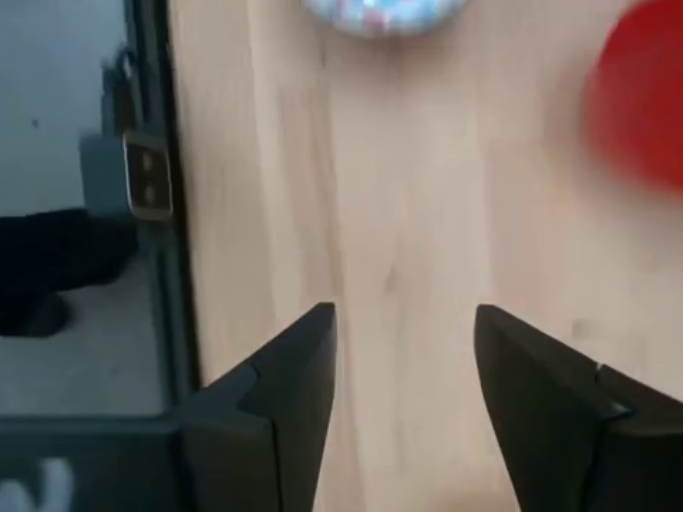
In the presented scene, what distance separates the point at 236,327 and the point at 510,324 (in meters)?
0.23

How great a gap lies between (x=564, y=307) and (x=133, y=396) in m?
1.08

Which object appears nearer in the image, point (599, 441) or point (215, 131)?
point (599, 441)

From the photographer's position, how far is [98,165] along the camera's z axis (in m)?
0.24

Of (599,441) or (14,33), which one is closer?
(599,441)

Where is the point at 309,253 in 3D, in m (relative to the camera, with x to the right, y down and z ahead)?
(-0.020, -0.001, 0.296)

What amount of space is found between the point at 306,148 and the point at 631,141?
0.20m

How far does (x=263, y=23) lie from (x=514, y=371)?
0.907 feet

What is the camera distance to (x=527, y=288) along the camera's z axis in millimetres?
287

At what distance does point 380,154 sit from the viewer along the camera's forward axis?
0.950 feet

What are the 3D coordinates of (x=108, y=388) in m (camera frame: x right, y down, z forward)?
(-0.549, 0.315, 1.113)

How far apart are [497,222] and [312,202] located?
118 mm

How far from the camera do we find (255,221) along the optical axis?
0.975 feet

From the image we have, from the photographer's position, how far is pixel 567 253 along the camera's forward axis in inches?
11.22

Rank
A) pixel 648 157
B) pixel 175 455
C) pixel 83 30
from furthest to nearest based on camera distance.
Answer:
1. pixel 83 30
2. pixel 648 157
3. pixel 175 455

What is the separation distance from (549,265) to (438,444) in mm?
136

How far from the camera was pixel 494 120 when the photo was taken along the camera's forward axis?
28.4cm

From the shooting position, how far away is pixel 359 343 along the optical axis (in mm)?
296

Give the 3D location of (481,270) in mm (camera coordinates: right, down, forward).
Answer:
(89, 10, 288)

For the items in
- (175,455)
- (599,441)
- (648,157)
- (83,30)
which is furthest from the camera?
(83,30)

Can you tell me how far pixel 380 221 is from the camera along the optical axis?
0.956 ft

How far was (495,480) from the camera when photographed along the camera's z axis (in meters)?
0.29

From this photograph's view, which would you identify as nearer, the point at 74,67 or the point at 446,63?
the point at 446,63
